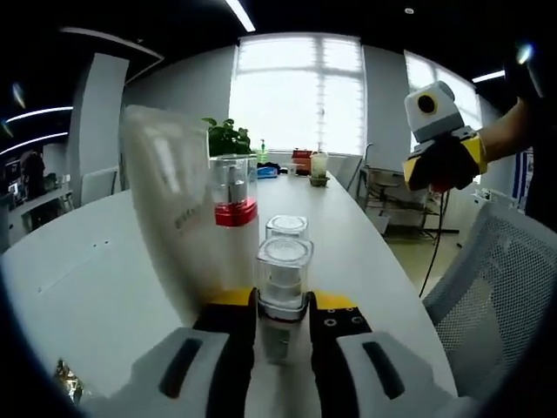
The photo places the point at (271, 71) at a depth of 196 cm.
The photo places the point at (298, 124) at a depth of 216 cm.
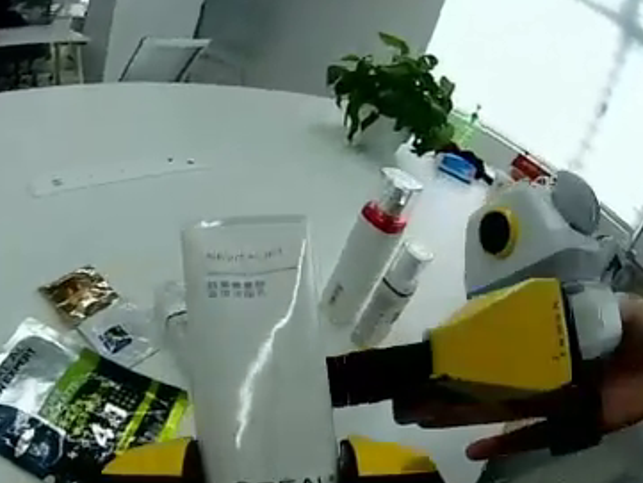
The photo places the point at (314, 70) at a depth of 283 cm.
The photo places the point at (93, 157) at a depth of 52 cm.
